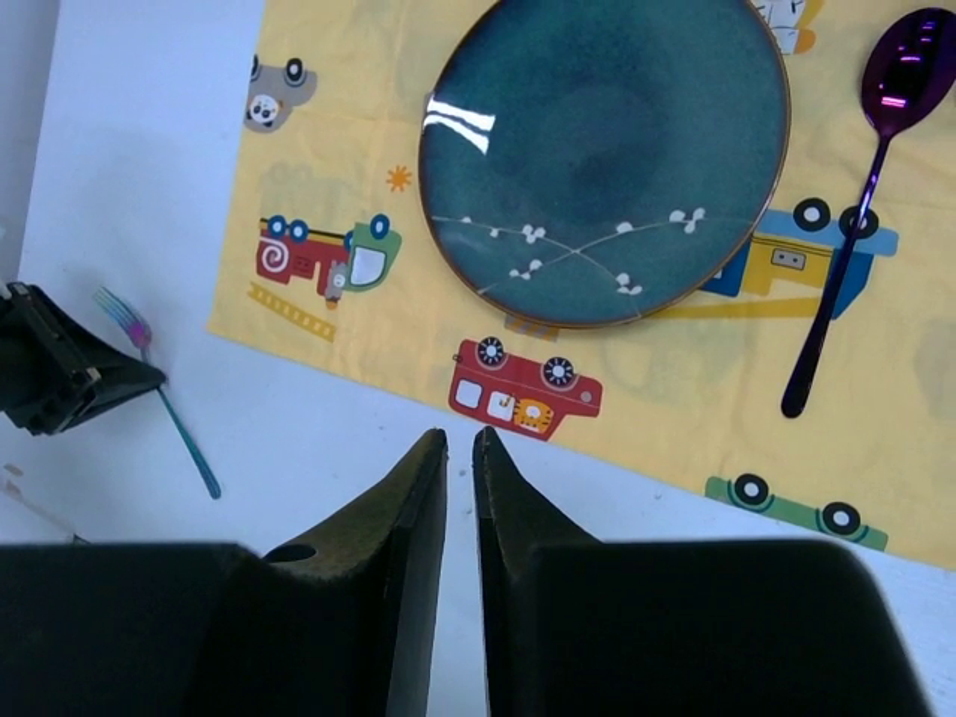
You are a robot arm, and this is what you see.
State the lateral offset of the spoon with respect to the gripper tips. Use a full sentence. The left/right displacement of the spoon relative to the tool tip is 21.9cm to the right.
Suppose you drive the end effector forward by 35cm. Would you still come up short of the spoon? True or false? False
